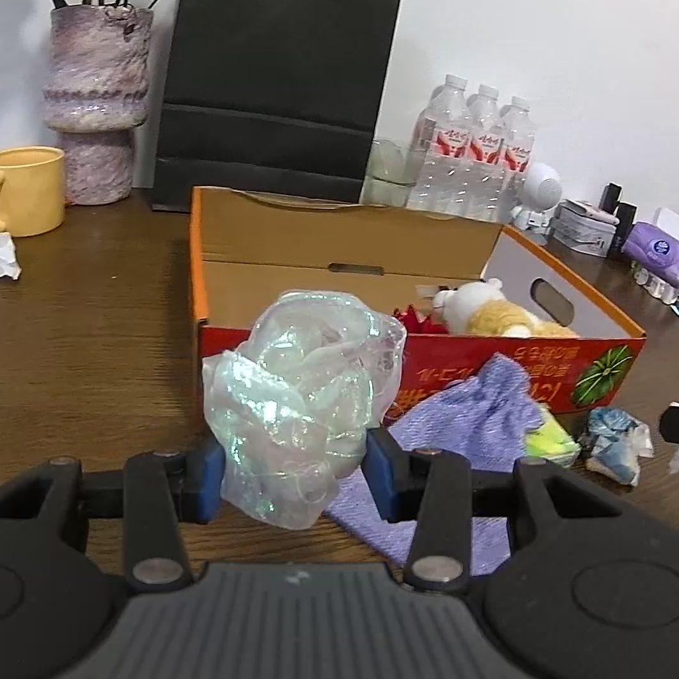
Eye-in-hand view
Toward the black paper bag seen at (278, 54), the iridescent plastic bag seen at (293, 400) must move in the image in this vertical direction: up.
the location of the yellow mug seen at (19, 192) relative to the plush toy seen at (477, 308), in camera left/right, up/down, forward/back: 40.7cm to the left, 11.6cm up and 6.9cm forward
With the plush toy as reference, camera depth of the black paper bag seen at (278, 54): farther.
Since the yellow mug won't move, the black paper bag seen at (278, 54) must go to the left in the image to meet it.
If the robot picked up the yellow mug, it would carry it to the iridescent plastic bag seen at (293, 400) by moving it to the right in the frame.
In distance from the camera, the black paper bag seen at (278, 54) compared with the iridescent plastic bag seen at (293, 400) is farther.
